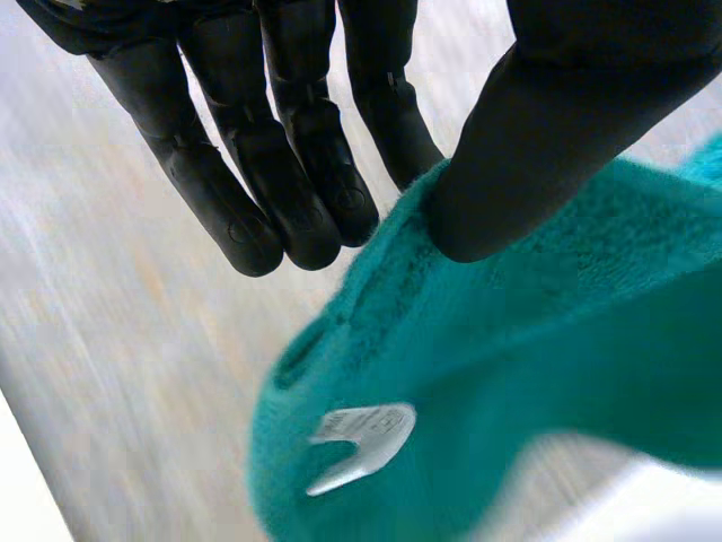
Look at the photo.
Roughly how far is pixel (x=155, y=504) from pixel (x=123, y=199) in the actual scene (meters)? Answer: ~0.406 meters
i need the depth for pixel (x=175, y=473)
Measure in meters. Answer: ~0.564 meters
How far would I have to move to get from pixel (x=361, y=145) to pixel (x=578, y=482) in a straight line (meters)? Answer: ~0.575 meters
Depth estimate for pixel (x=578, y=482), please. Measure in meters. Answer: ~0.612 meters
